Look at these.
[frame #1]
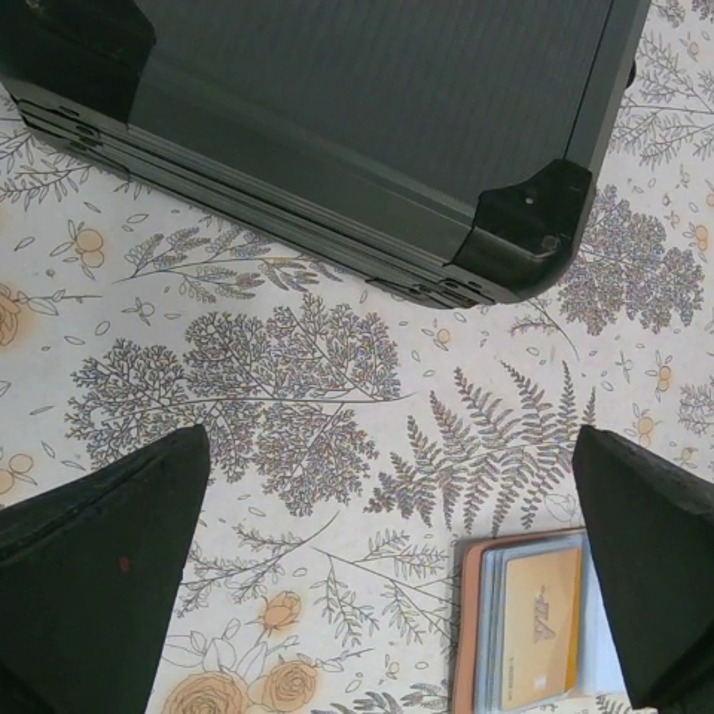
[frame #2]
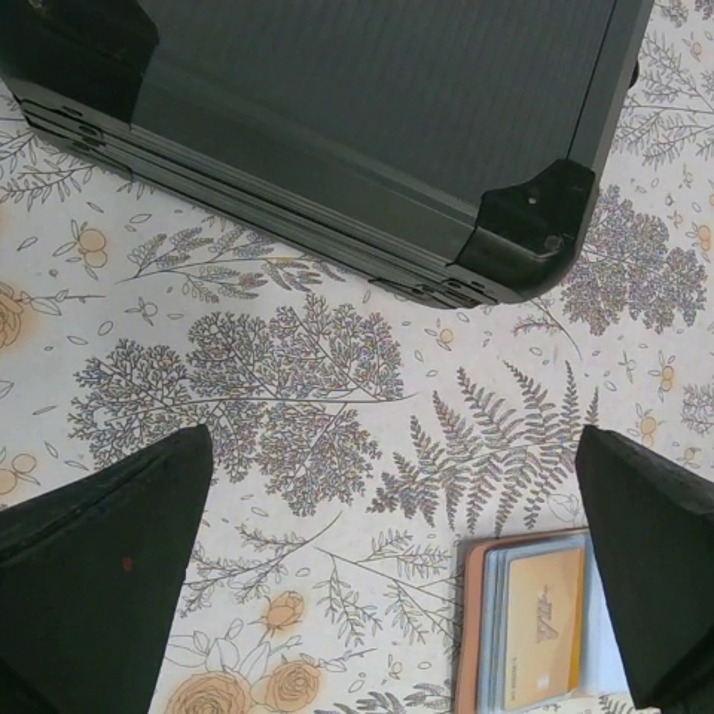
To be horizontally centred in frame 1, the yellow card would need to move left.
